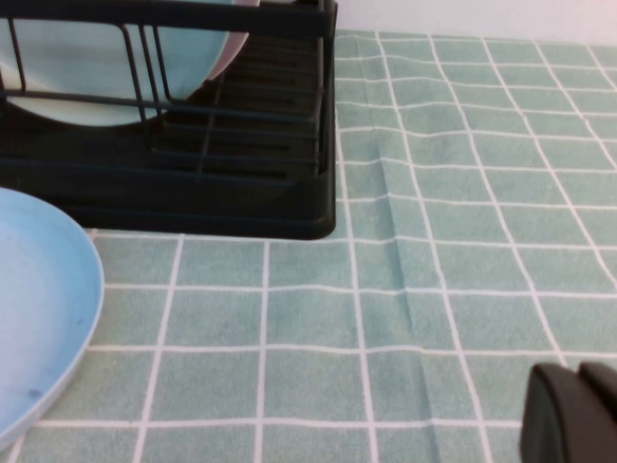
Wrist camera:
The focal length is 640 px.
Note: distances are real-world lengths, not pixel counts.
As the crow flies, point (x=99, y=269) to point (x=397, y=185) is 20.1 centimeters.
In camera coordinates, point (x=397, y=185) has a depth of 42.4 centimeters.
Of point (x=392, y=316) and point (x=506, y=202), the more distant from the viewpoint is point (x=506, y=202).
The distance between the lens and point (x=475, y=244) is 38.6 centimeters.
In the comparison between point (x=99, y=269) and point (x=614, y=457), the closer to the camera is point (x=614, y=457).
